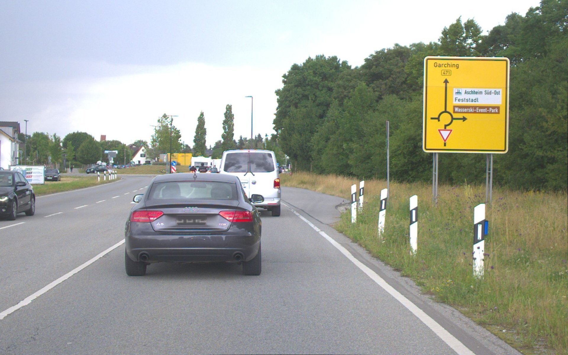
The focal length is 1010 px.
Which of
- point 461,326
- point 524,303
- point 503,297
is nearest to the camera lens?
point 461,326

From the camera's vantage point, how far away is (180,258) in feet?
41.5

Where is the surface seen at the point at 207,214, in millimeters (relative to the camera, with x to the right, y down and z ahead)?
(-936, 501, 12697)

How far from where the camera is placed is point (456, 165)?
56400 millimetres

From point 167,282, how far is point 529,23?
69.3m

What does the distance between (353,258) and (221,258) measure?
14.7ft

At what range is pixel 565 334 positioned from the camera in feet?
29.1

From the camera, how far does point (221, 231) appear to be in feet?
41.8

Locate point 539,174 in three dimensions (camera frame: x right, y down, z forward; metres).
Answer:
(10.47, 0.02, 41.27)

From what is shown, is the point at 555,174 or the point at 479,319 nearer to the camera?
the point at 479,319

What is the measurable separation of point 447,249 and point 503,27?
207 ft

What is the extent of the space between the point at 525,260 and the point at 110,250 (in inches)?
282

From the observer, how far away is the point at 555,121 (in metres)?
41.2

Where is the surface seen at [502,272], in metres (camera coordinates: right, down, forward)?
(2.99, 1.33, 13.78)

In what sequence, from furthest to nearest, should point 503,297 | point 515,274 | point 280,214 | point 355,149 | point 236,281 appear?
point 355,149 > point 280,214 > point 515,274 > point 236,281 > point 503,297

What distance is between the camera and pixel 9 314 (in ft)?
33.4

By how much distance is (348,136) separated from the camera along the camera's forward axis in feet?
255

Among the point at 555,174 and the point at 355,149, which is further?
the point at 355,149

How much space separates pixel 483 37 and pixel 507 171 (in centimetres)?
3274

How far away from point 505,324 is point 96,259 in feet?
28.1

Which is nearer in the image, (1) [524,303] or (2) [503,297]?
(1) [524,303]

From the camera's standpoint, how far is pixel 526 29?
77265mm

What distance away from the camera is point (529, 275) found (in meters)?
14.0
